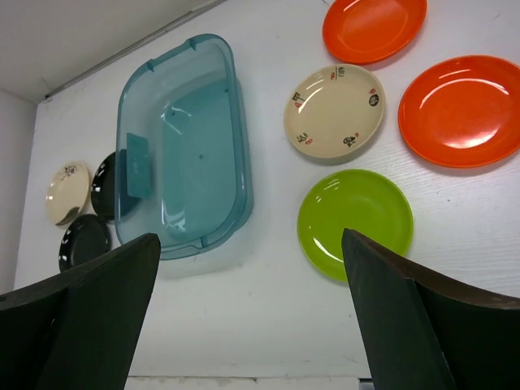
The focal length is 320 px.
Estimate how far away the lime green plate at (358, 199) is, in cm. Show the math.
Physical span ~ 14.9 cm
Opposite edges: (300, 244), (405, 198)
Span in pixels = sqrt((405 - 300)**2 + (244 - 198)**2) = 115 px
Depth = focal length * physical span / span in pixels = 320 * 14.9 / 115 = 41.5 cm
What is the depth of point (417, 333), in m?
0.078
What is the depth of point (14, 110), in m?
0.900
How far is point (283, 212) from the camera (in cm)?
48.6
